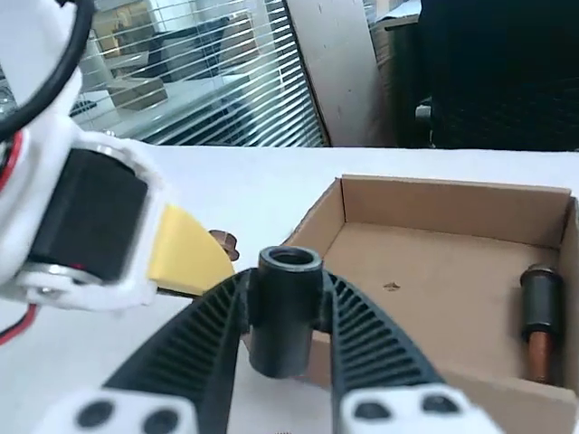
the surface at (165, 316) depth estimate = 12 inches
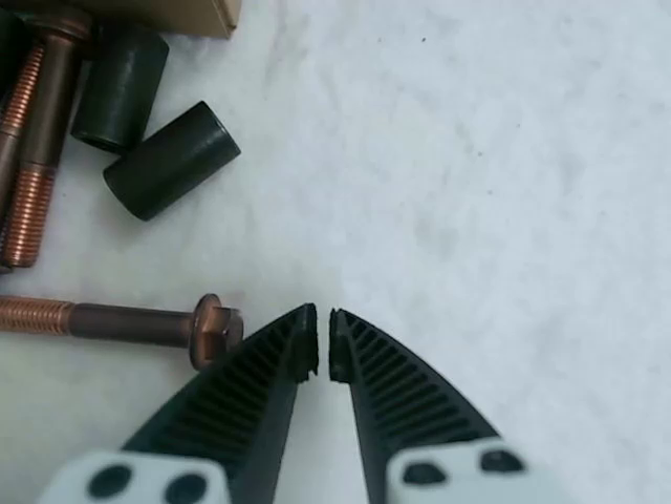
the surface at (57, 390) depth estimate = 5 inches
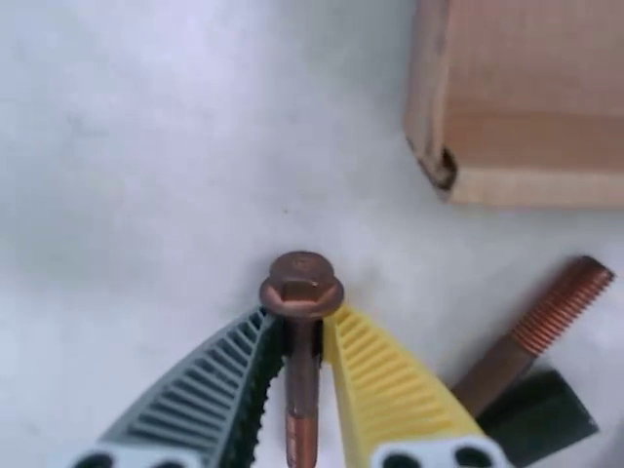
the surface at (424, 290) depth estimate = 5 inches
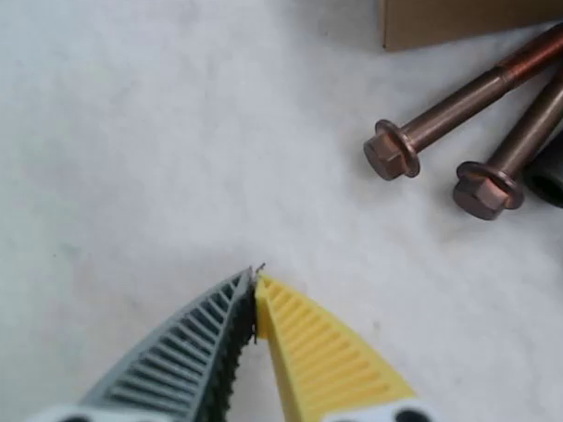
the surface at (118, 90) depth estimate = 7 inches
